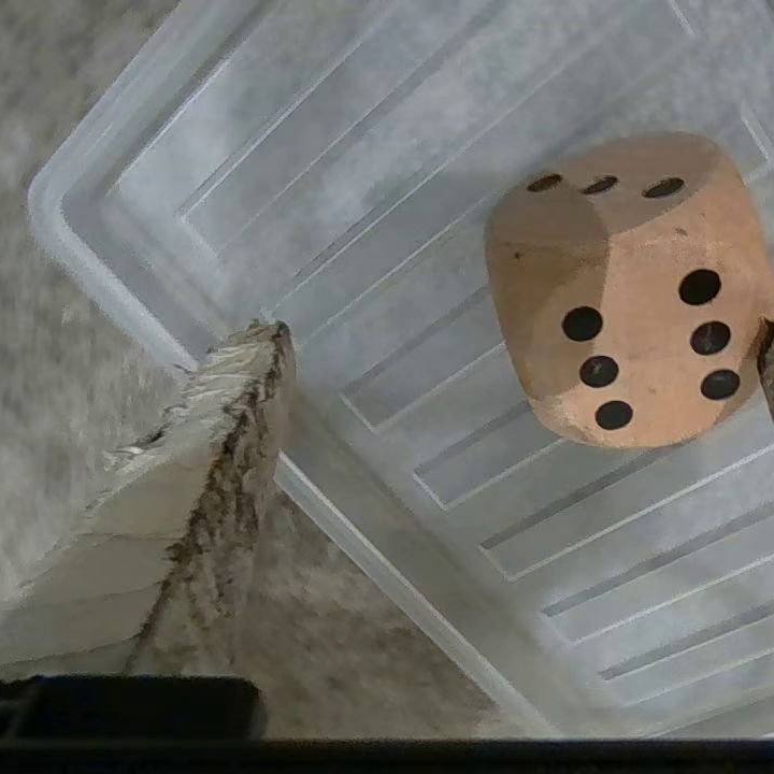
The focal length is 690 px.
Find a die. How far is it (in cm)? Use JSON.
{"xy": [625, 245], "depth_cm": 10.8}
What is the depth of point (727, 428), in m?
0.18
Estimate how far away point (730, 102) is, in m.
0.15
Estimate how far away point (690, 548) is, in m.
0.20
